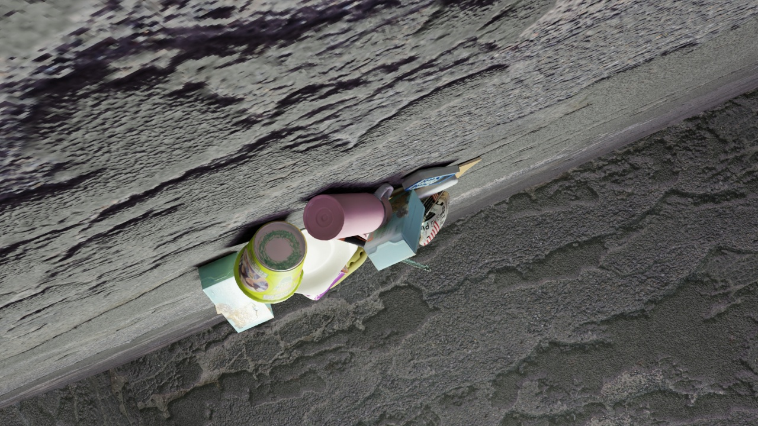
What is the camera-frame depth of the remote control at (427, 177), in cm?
94.3
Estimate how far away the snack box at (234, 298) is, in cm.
97.9
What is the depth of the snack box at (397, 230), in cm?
95.4
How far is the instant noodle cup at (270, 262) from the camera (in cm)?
83.0
